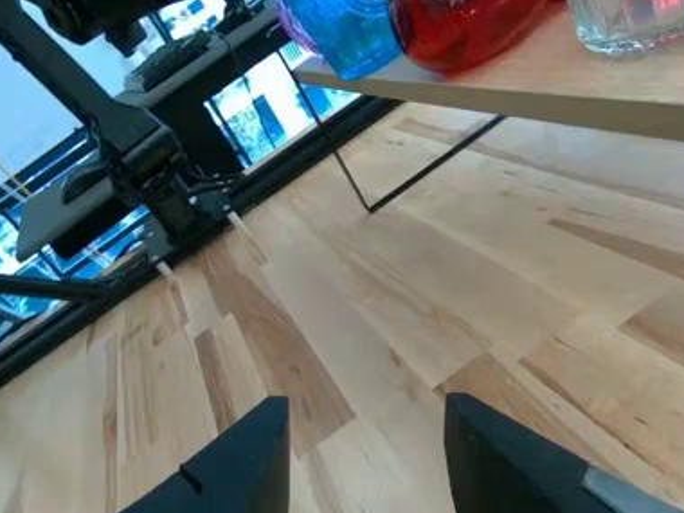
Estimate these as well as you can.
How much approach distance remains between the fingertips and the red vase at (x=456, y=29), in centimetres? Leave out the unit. 17.0
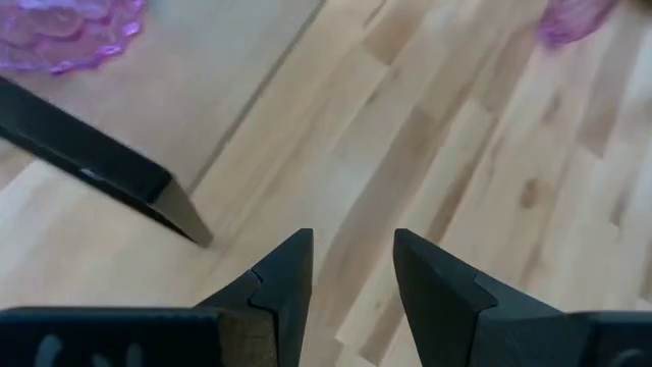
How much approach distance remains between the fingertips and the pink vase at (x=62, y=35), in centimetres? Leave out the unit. 20.0
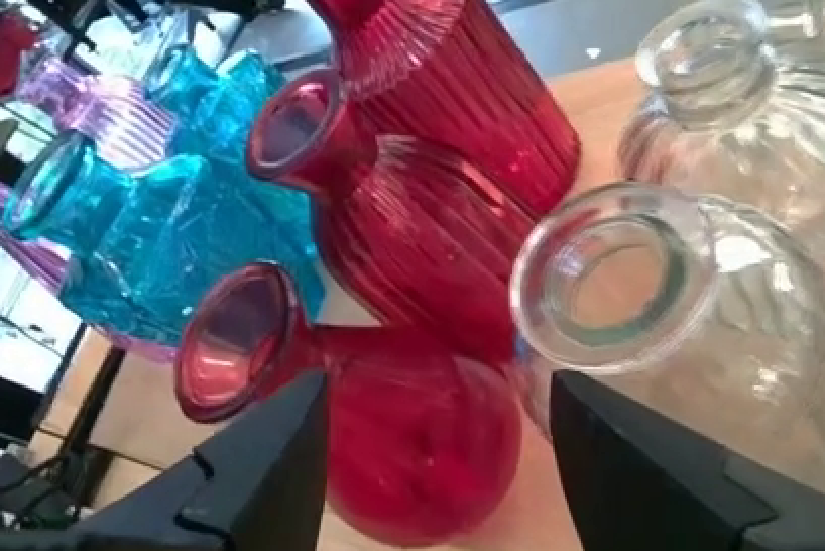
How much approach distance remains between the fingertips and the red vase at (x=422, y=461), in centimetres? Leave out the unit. 5.8
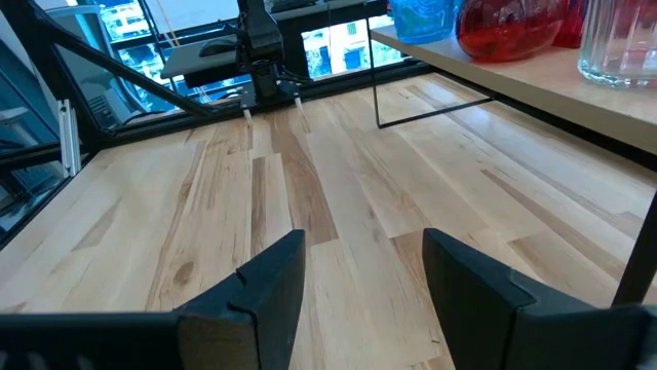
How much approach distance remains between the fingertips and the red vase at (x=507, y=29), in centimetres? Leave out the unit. 14.0
